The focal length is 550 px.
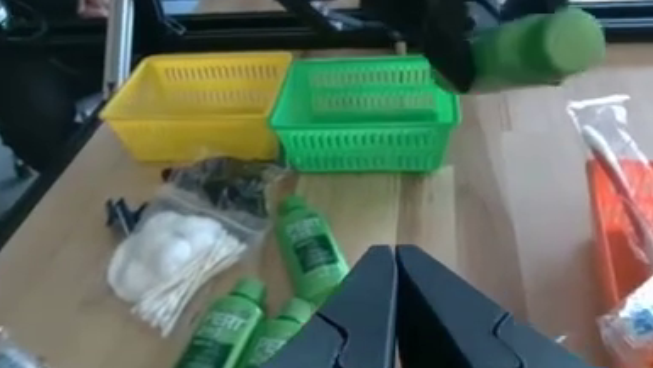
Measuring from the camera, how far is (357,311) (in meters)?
0.075

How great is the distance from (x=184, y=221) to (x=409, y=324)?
13.18 inches

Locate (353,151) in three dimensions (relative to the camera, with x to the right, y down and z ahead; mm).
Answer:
(23, -27, 447)

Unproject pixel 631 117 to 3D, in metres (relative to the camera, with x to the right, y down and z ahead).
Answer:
(0.281, -0.061, 0.489)

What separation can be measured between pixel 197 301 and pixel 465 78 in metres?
0.247

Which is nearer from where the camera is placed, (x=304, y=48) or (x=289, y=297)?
(x=289, y=297)

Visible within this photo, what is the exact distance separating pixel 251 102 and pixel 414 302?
490 mm

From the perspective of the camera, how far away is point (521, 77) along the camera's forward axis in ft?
0.642

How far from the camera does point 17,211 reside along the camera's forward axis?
475mm

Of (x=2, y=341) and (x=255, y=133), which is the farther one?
(x=255, y=133)

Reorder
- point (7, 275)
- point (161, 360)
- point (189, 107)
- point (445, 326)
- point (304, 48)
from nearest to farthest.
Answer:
1. point (445, 326)
2. point (161, 360)
3. point (7, 275)
4. point (189, 107)
5. point (304, 48)

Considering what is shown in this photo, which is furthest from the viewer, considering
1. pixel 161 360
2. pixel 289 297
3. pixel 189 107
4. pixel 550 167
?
pixel 189 107

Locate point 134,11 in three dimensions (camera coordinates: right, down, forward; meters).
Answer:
(-0.223, -0.202, 0.641)

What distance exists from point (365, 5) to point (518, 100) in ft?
1.017

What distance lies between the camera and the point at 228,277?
39.4cm

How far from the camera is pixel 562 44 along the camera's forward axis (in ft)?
0.576

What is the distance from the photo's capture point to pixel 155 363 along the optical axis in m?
0.345

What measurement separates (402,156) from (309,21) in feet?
0.862

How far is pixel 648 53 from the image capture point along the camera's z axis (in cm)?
56.8

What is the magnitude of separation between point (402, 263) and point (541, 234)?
333 mm

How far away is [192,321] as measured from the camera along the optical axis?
0.367 meters

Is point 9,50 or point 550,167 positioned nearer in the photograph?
point 550,167

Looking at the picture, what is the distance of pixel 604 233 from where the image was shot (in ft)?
1.029
